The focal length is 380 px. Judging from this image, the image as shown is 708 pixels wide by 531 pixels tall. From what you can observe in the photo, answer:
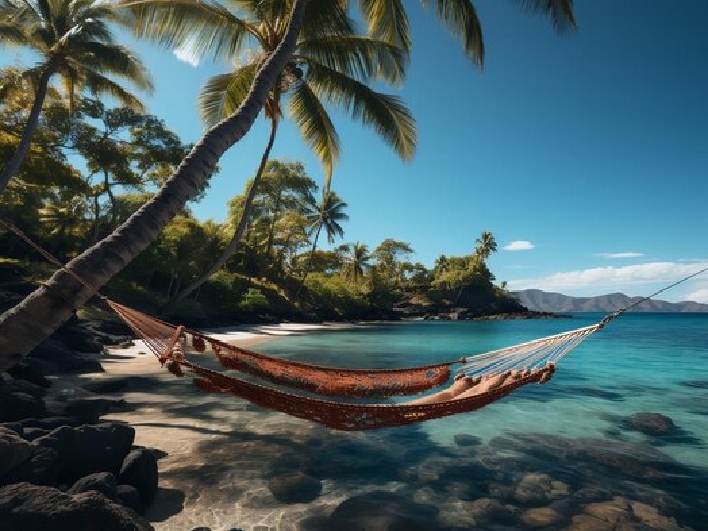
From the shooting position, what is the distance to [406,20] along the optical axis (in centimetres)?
550

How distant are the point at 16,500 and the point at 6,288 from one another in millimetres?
11021

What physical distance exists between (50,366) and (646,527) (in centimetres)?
754

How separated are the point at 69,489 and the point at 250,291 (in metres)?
18.7

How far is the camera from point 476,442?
4426mm

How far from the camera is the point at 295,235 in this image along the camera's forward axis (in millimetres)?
25786

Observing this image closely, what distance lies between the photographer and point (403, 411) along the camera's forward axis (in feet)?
8.69

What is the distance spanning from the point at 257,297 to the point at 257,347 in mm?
9344

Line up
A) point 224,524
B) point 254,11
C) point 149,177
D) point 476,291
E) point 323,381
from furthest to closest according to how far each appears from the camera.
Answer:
point 476,291 → point 149,177 → point 254,11 → point 323,381 → point 224,524

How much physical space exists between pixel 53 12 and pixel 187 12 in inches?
278

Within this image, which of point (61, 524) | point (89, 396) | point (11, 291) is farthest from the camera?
point (11, 291)

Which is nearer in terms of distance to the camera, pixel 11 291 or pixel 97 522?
pixel 97 522

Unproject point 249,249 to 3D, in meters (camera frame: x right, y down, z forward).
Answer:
(-6.08, -0.95, 22.70)

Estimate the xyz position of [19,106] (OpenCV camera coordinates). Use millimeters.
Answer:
(-10595, -5070, 12716)

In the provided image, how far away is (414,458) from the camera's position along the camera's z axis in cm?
388

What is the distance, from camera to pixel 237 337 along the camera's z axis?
13.7 m

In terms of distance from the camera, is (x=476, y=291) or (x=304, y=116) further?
(x=476, y=291)

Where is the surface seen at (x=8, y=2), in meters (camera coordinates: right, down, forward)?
(-8.12, -6.22, 9.45)

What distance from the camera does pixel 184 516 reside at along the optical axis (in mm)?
2581

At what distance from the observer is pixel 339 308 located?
30198mm

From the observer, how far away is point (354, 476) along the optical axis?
3393mm

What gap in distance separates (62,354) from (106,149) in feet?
34.7
